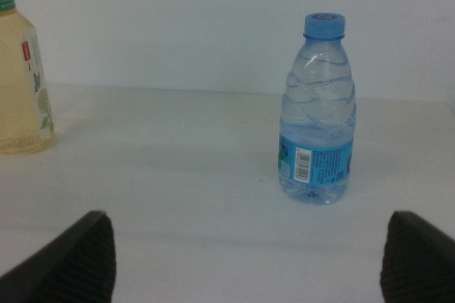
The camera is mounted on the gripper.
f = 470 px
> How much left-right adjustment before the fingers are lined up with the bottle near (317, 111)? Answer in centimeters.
6.8 centimeters right
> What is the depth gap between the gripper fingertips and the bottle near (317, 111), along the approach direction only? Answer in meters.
Around 0.261 meters
